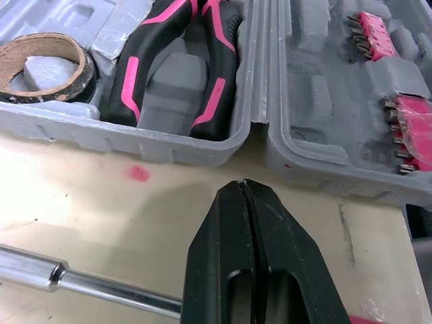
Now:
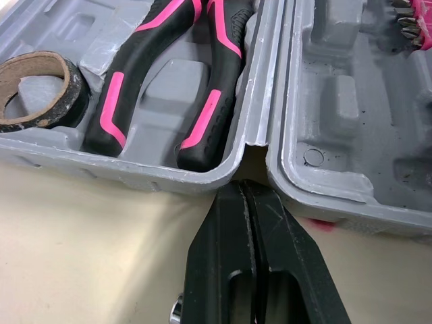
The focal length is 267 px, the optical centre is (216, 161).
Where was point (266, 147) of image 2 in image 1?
[267, 124]
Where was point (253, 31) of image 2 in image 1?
[245, 34]
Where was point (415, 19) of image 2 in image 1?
[366, 38]
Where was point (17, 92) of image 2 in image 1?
[22, 70]
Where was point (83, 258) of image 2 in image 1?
[104, 222]
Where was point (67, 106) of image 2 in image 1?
[83, 85]
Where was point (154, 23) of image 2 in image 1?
[160, 19]
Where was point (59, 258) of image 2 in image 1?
[80, 222]
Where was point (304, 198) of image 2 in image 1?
[301, 162]
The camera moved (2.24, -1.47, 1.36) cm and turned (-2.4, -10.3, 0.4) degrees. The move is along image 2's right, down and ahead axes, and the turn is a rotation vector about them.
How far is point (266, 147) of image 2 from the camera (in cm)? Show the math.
Match in image 1: (267, 124)
Lens distortion: small
Without the rotation = (267, 124) rotated by (2.4, 10.3, -0.4) degrees = (319, 110)
Shift in x = 319 − 266 = 53 px
Pixels from centre = 319 − 216 = 103 px
Depth = (focal length × move right − pixels from centre × move ahead) ÷ shift = (267 × 2.24 − 103 × 1.36) ÷ 53 = (598.08 − 140.08) ÷ 53 = 458 ÷ 53 = 8.6 cm
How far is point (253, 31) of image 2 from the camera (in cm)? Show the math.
Match in image 1: (245, 34)
Lens distortion: small
Without the rotation = (245, 34) rotated by (2.4, 10.3, -0.4) degrees = (295, 15)
Shift in x = 295 − 253 = 42 px
Pixels from centre = 295 − 216 = 79 px
Depth = (focal length × move right − pixels from centre × move ahead) ÷ shift = (267 × 2.24 − 79 × 1.36) ÷ 42 = (598.08 − 107.44) ÷ 42 = 490.64 ÷ 42 = 11.7 cm
